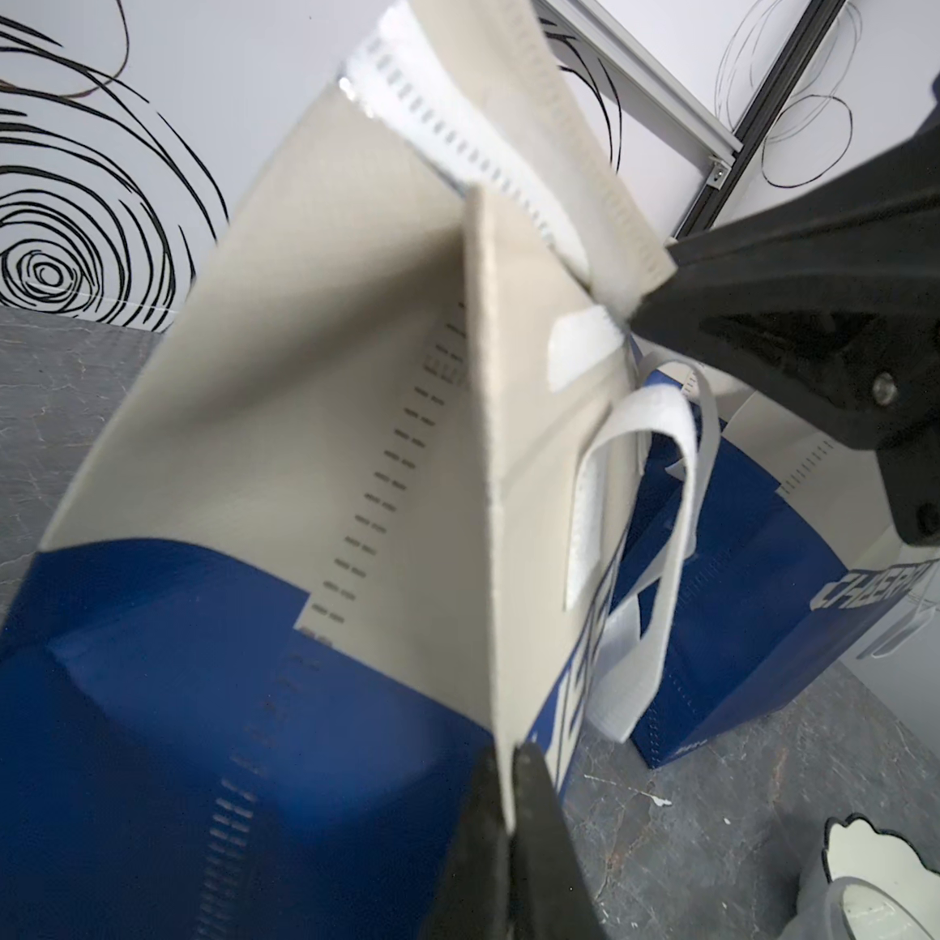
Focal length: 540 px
### Estimate the camera's range to the bag at (x=799, y=570). Say it as you would aloud.
thirty-two centimetres

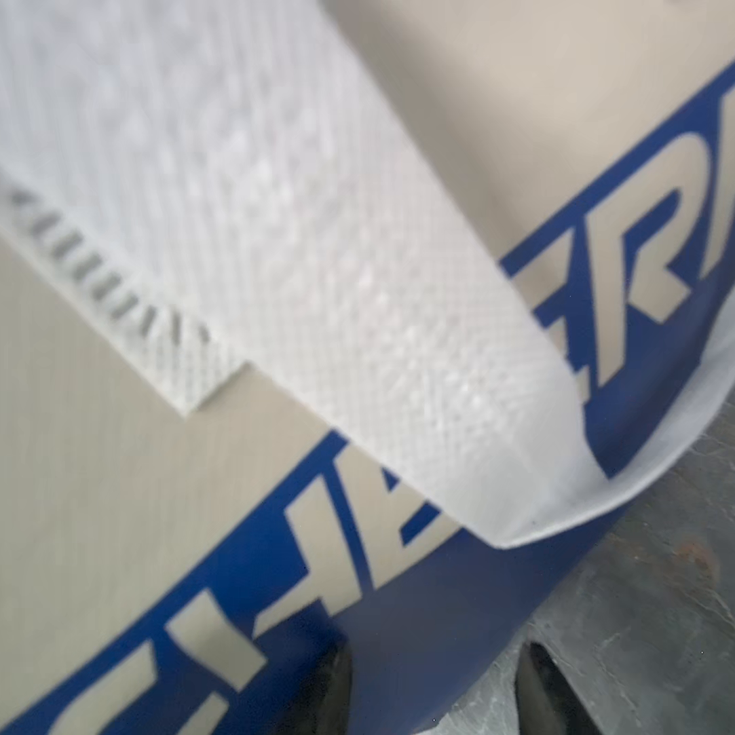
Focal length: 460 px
### Estimate the camera's range to the bag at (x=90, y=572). Say it as you would aloud.
six centimetres

